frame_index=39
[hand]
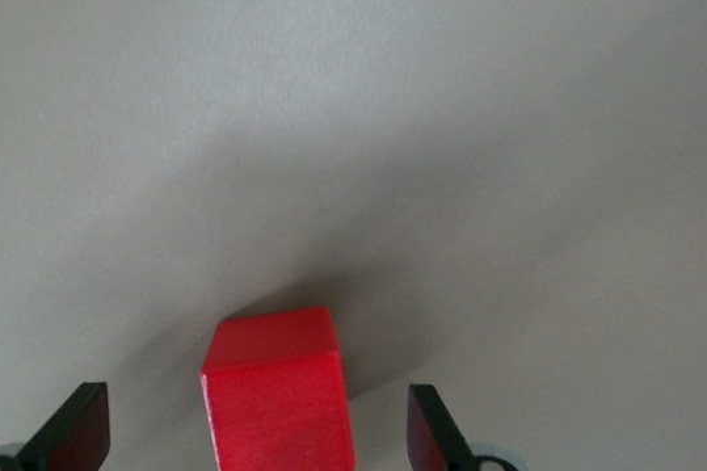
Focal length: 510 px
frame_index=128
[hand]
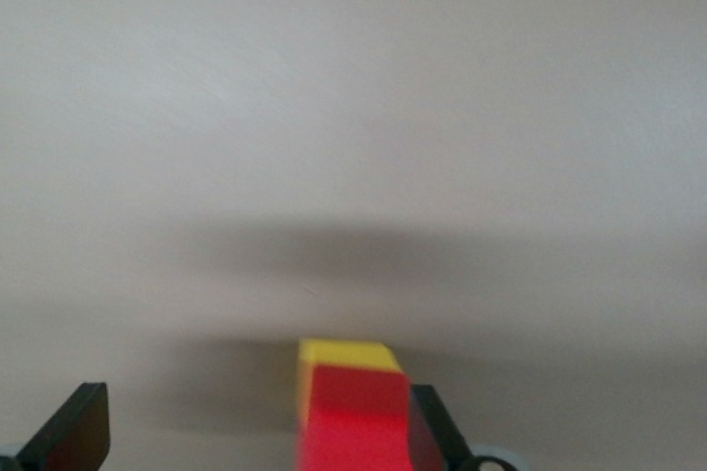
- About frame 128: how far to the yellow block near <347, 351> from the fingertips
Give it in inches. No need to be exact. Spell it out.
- Five inches
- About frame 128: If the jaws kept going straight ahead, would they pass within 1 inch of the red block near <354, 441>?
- No
